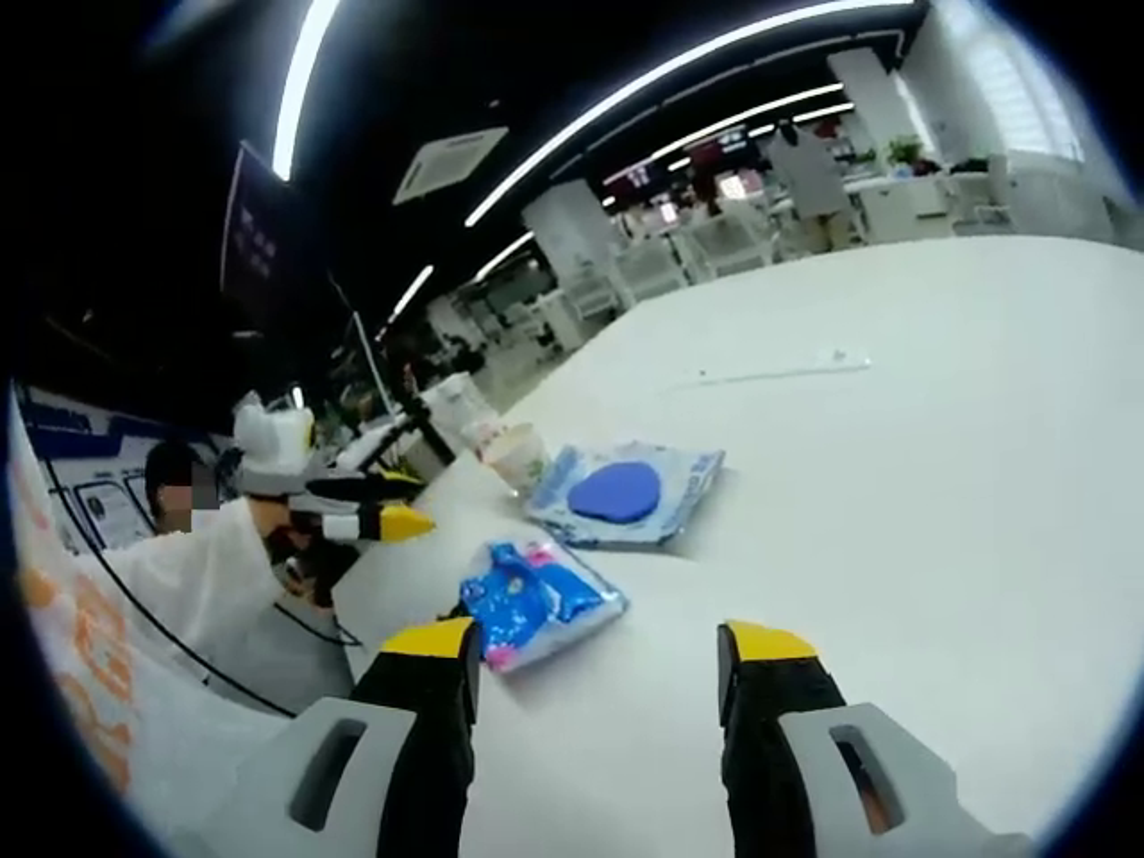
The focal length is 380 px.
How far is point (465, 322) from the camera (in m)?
4.948
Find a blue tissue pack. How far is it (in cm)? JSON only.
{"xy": [685, 472], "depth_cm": 33.5}
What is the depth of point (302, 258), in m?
2.500
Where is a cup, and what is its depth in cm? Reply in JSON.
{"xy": [513, 454], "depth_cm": 41.5}
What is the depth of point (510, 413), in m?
0.854
